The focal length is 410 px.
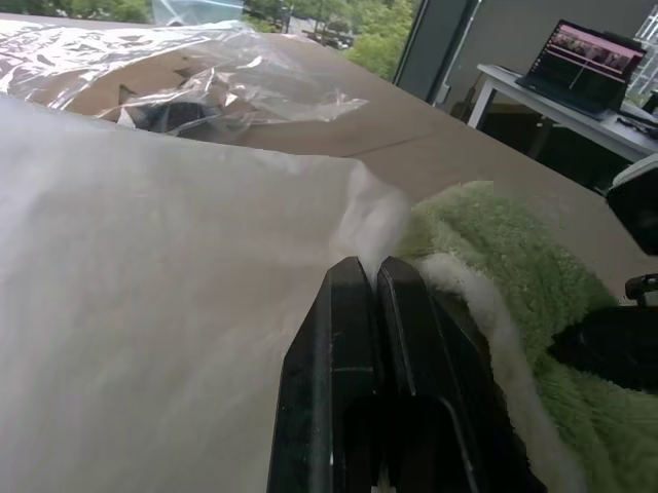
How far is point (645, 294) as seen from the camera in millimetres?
157

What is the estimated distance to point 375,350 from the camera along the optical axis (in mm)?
64

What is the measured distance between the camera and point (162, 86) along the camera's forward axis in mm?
324

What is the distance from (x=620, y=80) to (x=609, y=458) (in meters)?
1.426

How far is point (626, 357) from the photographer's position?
0.370 feet

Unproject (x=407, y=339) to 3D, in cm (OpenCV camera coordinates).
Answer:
(1.2, 1.4, 6.4)

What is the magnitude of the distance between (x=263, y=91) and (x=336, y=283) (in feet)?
1.198

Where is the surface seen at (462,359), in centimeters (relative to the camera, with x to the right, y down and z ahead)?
(2.1, 1.7, 6.3)

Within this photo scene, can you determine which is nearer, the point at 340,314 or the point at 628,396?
the point at 340,314

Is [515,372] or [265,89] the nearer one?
[515,372]

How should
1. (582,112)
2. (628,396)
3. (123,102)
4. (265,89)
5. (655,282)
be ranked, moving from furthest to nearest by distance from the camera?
(582,112), (265,89), (123,102), (655,282), (628,396)

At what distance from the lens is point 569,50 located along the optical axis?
1211 mm

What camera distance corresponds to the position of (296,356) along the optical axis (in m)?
0.066

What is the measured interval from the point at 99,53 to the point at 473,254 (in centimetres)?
35.2

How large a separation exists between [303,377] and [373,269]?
39 millimetres

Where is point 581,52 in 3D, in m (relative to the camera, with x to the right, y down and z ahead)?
(0.758, -0.591, 1.197)

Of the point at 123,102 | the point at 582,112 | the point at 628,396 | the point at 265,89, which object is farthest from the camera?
the point at 582,112

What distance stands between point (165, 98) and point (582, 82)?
1333 mm

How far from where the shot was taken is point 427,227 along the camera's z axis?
0.369ft

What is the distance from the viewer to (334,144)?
41.2 cm

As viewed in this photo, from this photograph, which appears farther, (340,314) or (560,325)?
(560,325)

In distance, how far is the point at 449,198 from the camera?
0.125m
